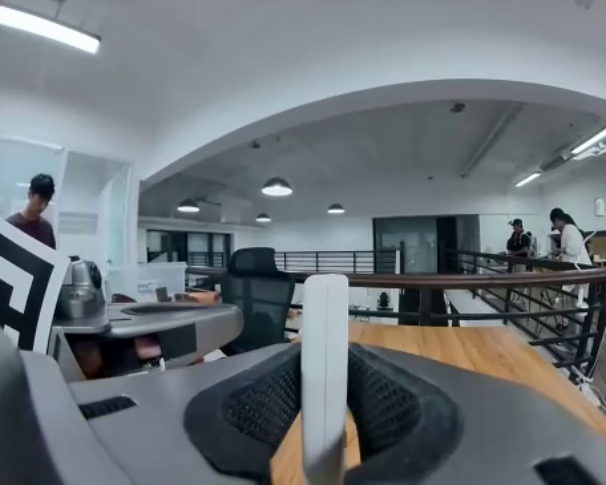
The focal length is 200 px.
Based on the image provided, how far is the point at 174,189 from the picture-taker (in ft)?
17.26

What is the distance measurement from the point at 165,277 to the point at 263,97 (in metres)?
1.71

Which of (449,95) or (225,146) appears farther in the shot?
(225,146)

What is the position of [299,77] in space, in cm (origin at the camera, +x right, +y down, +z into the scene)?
(-5.7, -134.9, 137.7)

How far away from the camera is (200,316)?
0.17 m

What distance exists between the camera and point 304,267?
752.0cm

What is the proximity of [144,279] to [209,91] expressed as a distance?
2127mm

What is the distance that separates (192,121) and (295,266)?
6154 mm

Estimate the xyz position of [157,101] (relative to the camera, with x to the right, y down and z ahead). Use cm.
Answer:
(-235.7, -219.5, 246.2)

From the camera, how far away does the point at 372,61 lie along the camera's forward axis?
3.629 feet

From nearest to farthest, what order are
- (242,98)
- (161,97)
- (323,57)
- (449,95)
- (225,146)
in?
(449,95), (323,57), (242,98), (225,146), (161,97)

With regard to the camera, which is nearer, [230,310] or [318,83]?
[230,310]

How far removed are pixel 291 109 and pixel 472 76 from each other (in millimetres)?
1301

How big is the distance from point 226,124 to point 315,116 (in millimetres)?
883

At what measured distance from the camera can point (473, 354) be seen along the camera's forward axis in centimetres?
56.6

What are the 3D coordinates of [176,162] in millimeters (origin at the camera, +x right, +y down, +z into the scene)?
(-1557, -955, 2173)

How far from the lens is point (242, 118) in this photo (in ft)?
5.32

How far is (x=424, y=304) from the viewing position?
967mm

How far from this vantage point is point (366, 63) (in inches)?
44.40

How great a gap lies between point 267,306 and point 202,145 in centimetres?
173.5

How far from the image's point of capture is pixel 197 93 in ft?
6.75

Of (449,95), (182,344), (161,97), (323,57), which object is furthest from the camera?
(161,97)

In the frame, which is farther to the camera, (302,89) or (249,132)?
(249,132)
